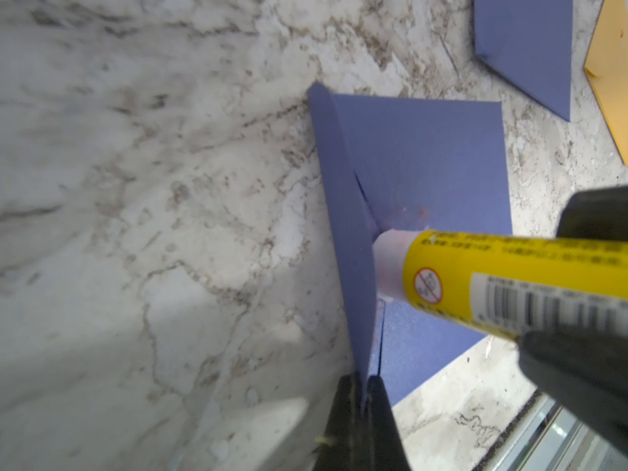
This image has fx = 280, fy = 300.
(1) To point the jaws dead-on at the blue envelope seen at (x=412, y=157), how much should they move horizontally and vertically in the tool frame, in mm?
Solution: Right 23 millimetres / up 63 millimetres.
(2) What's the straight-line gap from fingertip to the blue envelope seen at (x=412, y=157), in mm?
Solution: 82 millimetres.
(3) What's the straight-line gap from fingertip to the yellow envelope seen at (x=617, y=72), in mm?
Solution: 318 millimetres.
